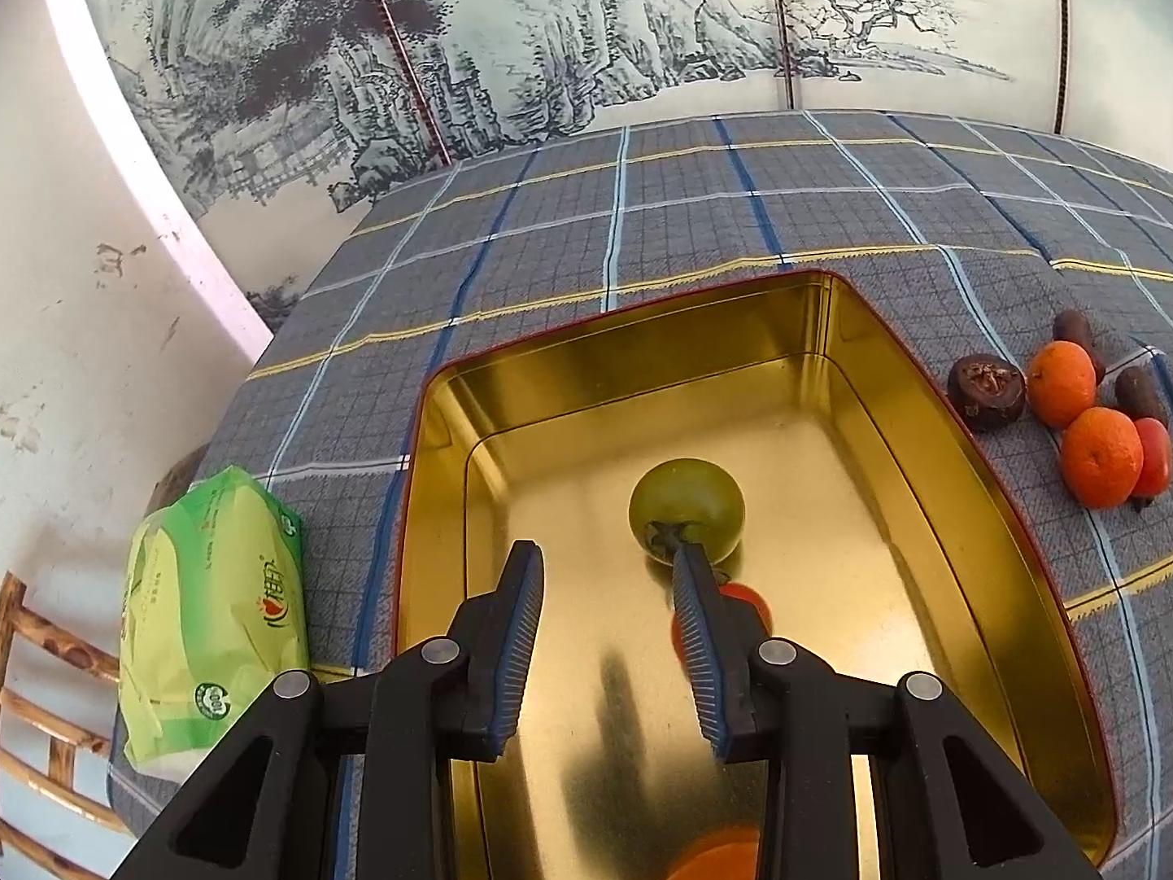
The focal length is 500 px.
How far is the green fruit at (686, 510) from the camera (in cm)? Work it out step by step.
Physical size ≈ 3.7 cm
Edges: (629, 512), (744, 510)
Size in the image = √((744 − 629)² + (512 − 510)²) = 115 px
Distance from the camera = focal length × physical size / size in the image = 500 × 3.7 / 115 = 16.1 cm
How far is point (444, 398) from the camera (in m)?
0.195
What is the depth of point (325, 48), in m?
0.449
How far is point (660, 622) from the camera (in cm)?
16.1
